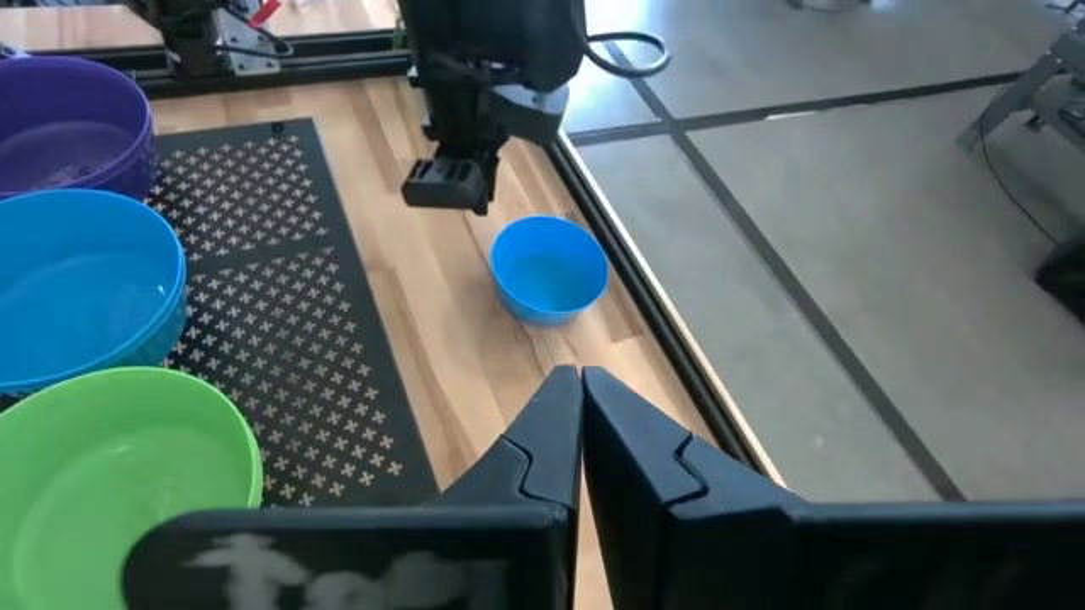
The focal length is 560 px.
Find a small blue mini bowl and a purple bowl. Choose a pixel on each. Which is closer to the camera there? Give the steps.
Small blue mini bowl: at (548, 256), depth ≈ 60.0 cm
Purple bowl: at (77, 126), depth ≈ 38.7 cm
Depths: 38.7 < 60.0
Answer: purple bowl
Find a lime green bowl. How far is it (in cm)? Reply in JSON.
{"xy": [129, 451], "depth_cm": 26.9}
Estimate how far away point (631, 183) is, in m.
1.98
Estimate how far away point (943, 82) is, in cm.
286.8
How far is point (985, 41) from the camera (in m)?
3.23
